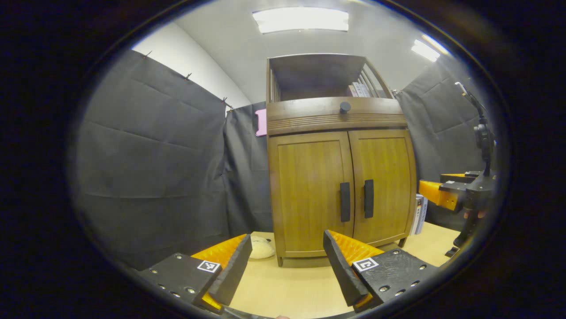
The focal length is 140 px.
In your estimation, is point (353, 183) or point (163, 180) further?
point (163, 180)

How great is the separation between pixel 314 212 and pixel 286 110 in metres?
0.522

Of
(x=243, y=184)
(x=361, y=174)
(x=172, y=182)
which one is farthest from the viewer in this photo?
(x=243, y=184)

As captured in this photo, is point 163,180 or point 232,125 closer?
point 163,180

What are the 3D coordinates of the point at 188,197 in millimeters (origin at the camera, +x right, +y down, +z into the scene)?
(-799, 349, 981)

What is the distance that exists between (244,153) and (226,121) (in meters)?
0.578

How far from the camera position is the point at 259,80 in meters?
2.598

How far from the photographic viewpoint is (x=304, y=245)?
0.526m

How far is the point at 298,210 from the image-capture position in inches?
21.65

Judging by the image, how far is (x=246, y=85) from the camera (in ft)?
8.976

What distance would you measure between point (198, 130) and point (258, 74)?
2107 mm

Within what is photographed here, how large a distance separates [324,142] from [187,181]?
1125 millimetres

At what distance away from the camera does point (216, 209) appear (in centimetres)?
121.3

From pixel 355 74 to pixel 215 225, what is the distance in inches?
77.01

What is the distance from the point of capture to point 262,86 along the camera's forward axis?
2780mm

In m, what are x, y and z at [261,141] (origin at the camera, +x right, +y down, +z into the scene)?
(-0.230, -0.258, 1.574)

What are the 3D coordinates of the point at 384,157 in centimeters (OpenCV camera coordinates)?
(42.6, -2.0, 47.9)

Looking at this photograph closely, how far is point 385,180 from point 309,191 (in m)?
0.330

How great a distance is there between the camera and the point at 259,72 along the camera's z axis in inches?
92.99

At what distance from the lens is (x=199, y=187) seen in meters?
1.117

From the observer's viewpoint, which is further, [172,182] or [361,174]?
[172,182]

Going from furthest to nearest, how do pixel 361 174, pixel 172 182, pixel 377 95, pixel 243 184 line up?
pixel 243 184, pixel 172 182, pixel 377 95, pixel 361 174

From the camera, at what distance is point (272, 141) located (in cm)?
59.5
